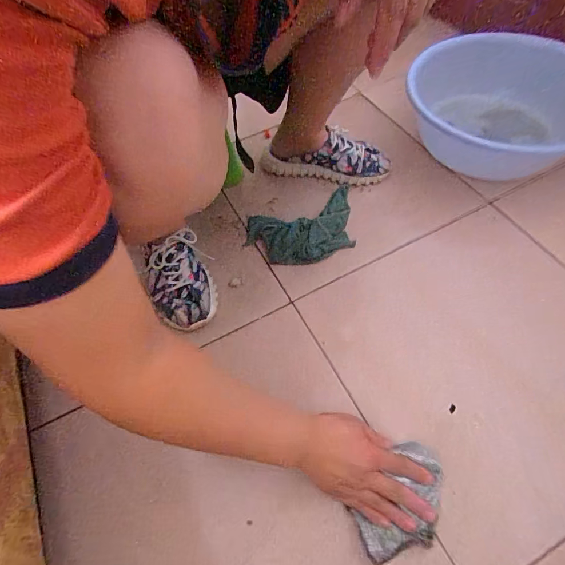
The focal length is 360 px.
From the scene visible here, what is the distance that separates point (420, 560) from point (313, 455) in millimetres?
157

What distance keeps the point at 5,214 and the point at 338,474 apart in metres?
0.366

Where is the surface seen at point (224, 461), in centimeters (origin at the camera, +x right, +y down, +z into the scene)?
(-7.6, 23.3, 46.3)

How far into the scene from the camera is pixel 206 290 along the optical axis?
54.9 centimetres

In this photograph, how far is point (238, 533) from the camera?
41.2 cm

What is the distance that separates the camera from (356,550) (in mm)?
387

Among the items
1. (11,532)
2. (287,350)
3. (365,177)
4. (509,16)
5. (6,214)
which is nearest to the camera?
(6,214)

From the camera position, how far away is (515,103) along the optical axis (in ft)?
2.345

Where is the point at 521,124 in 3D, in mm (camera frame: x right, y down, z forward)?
(470, -310, 699)

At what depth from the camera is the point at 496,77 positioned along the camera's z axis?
74.6cm

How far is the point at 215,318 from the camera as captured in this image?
1.782 ft

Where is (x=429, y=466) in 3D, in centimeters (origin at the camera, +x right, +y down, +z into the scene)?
(17.3, 21.7, 41.9)

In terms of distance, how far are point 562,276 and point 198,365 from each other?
57.6 centimetres

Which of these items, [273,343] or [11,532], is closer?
[11,532]

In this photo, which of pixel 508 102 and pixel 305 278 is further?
pixel 508 102

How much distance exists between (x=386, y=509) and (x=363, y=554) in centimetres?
5.1

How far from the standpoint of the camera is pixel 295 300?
55.9 centimetres

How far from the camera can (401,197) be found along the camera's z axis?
66.6 centimetres

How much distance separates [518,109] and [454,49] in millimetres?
217

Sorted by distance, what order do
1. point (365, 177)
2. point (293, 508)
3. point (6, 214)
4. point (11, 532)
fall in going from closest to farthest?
point (6, 214) < point (11, 532) < point (293, 508) < point (365, 177)

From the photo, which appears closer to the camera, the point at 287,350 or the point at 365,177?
the point at 287,350

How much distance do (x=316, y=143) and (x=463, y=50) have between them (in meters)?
0.464

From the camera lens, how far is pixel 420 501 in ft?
1.317
